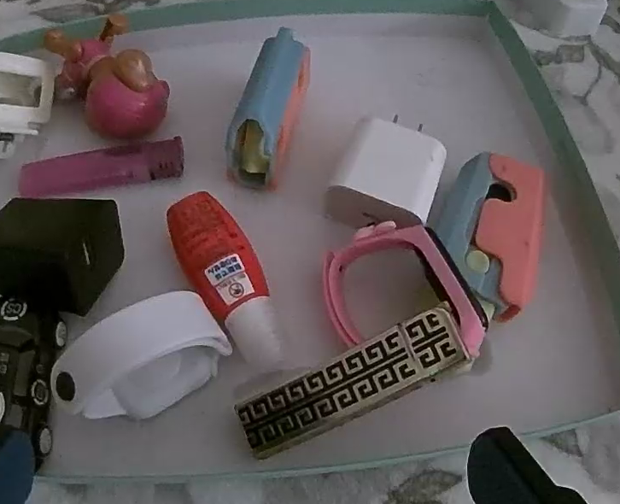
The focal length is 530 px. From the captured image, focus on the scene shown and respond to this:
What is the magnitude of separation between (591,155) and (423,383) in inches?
7.23

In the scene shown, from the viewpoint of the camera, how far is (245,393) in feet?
0.622

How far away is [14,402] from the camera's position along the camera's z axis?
0.158m

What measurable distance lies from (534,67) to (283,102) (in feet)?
0.451

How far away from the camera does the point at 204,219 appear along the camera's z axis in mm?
199

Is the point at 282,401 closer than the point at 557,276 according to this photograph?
Yes

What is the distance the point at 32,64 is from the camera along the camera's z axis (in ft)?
0.735

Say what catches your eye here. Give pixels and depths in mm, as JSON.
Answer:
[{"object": "black toy car", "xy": [2, 383], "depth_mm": 157}, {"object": "tray", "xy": [613, 289], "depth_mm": 201}, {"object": "black charger", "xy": [49, 254], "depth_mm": 169}]

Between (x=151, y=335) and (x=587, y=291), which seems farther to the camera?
(x=587, y=291)

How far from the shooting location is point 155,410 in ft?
0.591

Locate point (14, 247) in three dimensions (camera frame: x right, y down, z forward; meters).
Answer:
(-0.108, -0.003, 0.171)

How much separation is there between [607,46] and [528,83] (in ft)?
0.414

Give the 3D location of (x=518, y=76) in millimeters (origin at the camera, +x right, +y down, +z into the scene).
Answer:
(116, -95, 260)

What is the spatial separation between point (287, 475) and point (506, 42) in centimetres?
24.9

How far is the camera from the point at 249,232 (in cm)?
22.0

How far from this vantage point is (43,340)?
0.179 m

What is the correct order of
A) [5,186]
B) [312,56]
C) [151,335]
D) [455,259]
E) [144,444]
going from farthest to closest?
[312,56] > [5,186] > [455,259] > [144,444] > [151,335]

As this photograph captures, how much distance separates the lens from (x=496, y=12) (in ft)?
0.878
